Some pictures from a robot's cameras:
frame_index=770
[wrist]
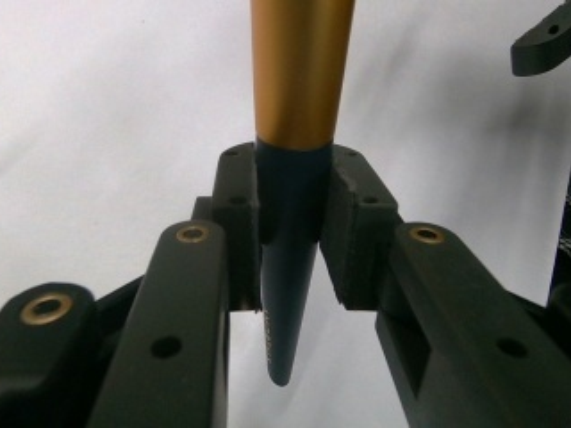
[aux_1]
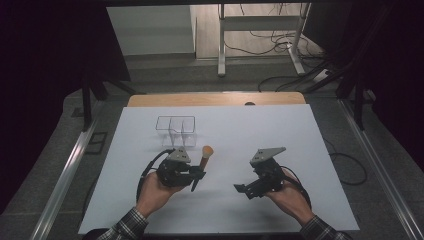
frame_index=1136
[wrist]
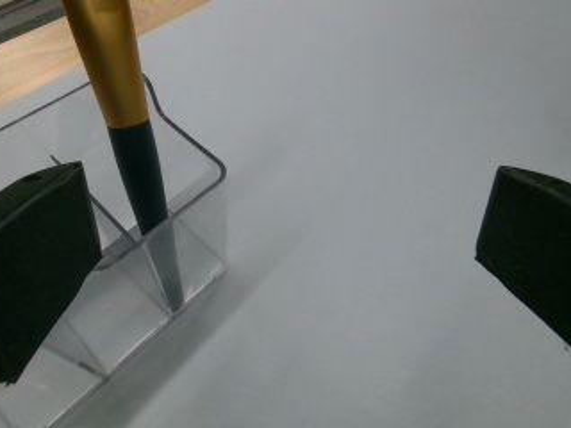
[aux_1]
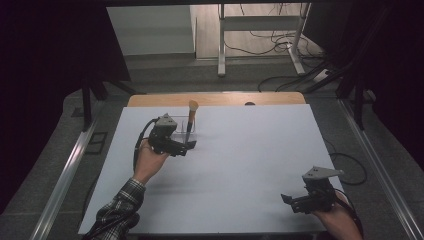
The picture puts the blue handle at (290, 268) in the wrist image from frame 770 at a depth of 11.5 cm.
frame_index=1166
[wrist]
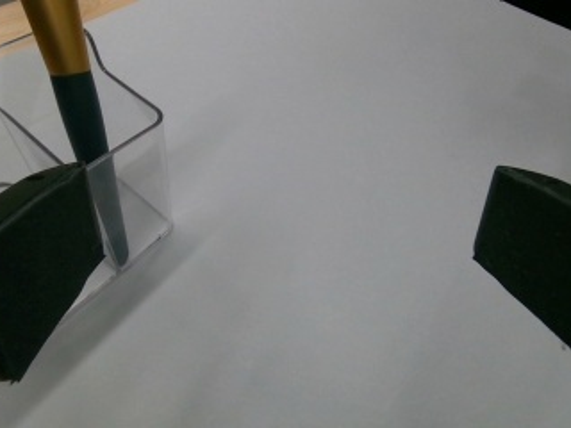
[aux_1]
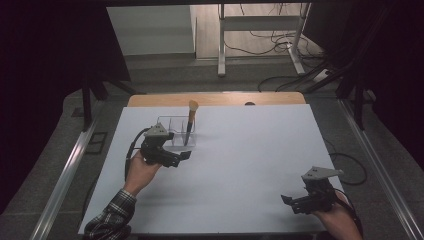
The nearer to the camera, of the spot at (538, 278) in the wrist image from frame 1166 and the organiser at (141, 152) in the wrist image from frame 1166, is the spot at (538, 278) in the wrist image from frame 1166.
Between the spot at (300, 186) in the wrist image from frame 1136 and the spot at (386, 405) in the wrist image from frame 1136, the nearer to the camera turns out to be the spot at (386, 405) in the wrist image from frame 1136.
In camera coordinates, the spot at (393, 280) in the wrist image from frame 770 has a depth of 8.2 cm.
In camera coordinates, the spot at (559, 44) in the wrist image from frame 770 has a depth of 13.6 cm.
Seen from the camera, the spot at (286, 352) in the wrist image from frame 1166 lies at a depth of 19.8 cm.
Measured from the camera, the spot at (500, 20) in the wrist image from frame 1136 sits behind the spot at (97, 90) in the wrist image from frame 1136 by 24.6 cm.
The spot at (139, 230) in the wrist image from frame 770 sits 18.9 cm from the camera.
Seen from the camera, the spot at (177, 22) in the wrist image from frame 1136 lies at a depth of 33.7 cm.
